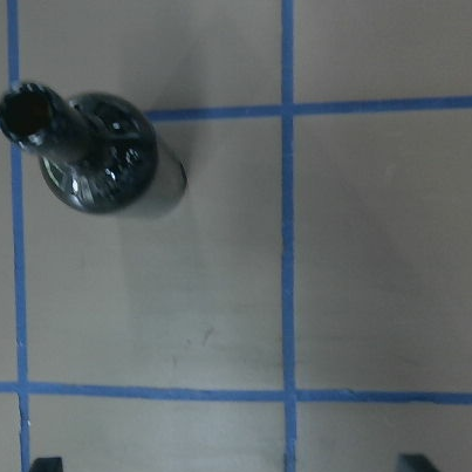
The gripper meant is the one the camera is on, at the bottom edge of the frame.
In the pointing direction, the distance still to close between the jaws and the bottle is 14.2cm.
In the eye-in-hand camera, the up/down gap between the gripper's aim and the bottle is 10.3cm up.
The bottle is positioned to the gripper's left.
